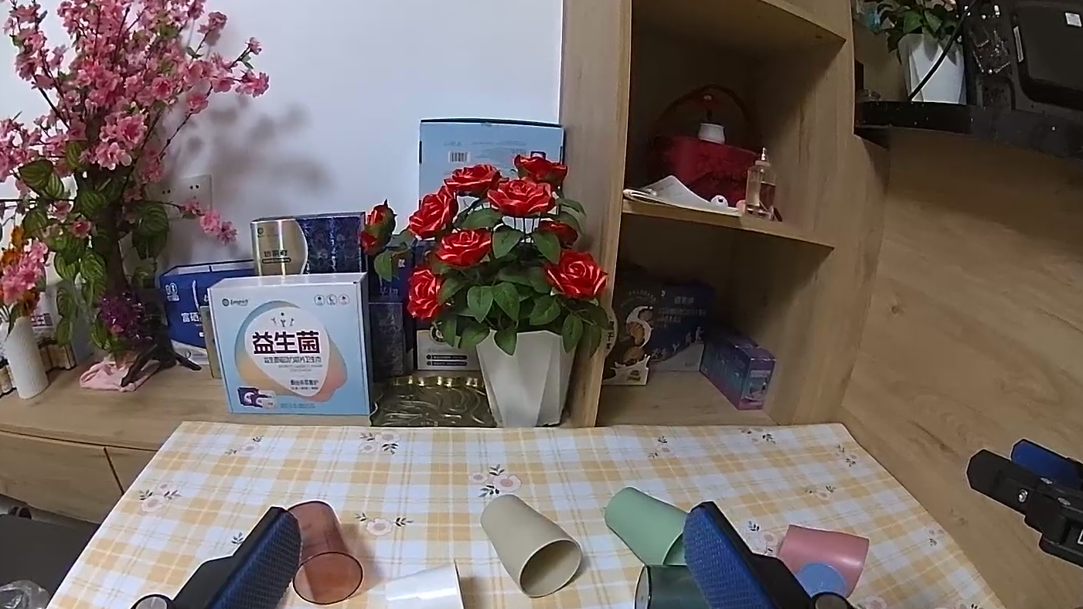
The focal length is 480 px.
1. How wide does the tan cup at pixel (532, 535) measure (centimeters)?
About 6.2 centimeters.
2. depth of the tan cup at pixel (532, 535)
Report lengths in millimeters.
About 425 millimeters.
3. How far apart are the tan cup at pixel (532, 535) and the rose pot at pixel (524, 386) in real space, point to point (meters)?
About 0.317 meters.
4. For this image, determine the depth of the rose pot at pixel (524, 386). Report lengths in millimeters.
About 713 millimeters.
